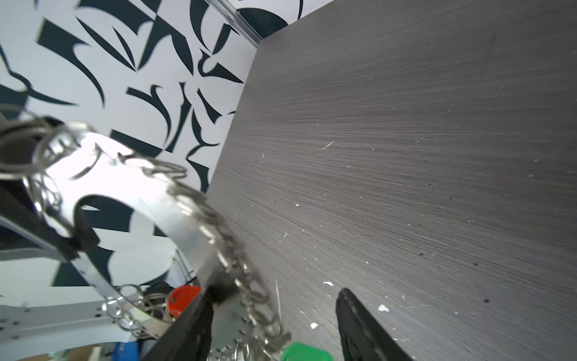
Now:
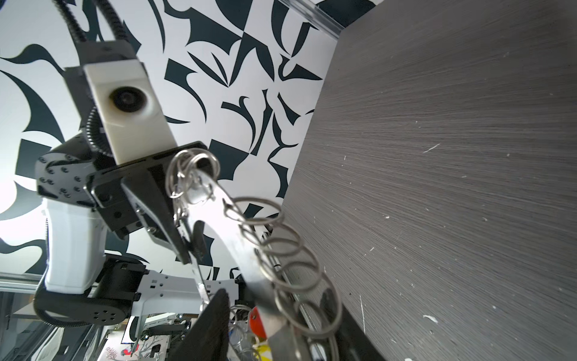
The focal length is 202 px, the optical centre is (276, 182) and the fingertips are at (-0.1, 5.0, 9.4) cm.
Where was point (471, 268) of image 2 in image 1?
[353, 236]
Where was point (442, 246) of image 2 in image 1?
[335, 222]
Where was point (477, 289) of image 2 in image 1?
[357, 251]
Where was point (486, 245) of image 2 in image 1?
[362, 217]
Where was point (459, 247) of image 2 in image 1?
[346, 221]
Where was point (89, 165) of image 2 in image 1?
out of view
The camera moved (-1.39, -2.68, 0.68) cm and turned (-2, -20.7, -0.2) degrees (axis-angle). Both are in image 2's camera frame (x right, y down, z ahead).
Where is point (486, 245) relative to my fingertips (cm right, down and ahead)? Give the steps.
In image 1: (362, 217)
Lens distortion: small
Without the rotation = (362, 217) rotated by (2, 20.7, 0.2) degrees = (468, 219)
Disparity in y = 219 - 245 = -26 px
Pixels from centre = 219 - 182 = 37 px
Depth = (focal length * move down - pixels from centre * move ahead) / disparity = (202 * (-2.68) - 37 * 0.68) / (-26) = (-541.36 - 25.16) / (-26) = -566.52 / (-26) = 21.8 cm
Right of the camera: about 22.9 cm
Down from the camera: about 6.4 cm
From the fingertips = (right, down, depth) - fingertips = (22.9, 6.4, 21.8) - (-0.1, 5.0, 9.4) = (23.0, 1.4, 12.4) cm
Between the fingers? no
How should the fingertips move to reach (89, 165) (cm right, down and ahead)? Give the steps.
In image 1: out of view, so can't triangulate
Depth: about 22.1 cm
Right of the camera = (x - centre x) * depth / focal length = (89 - 276) * 22.1 / 202 = -20.5 cm
Down from the camera = (y - centre y) * depth / focal length = (165 - 182) * 22.1 / 202 = -1.9 cm
From the fingertips = (right, down, depth) - fingertips = (-20.5, -1.9, 22.1) - (-0.1, 5.0, 9.4) = (-20.4, -6.9, 12.7) cm
Between the fingers? no
